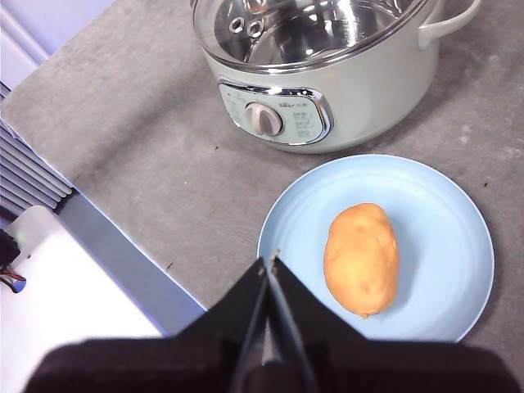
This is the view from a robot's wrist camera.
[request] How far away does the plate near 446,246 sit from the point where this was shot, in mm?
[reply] Approximately 328 millimeters
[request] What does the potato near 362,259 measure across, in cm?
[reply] Approximately 5.9 centimeters
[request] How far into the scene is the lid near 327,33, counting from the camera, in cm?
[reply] Approximately 46.5 centimeters
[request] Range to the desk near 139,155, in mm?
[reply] Approximately 509 millimeters
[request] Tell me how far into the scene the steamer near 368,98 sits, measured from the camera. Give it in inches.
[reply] Approximately 13.4 inches
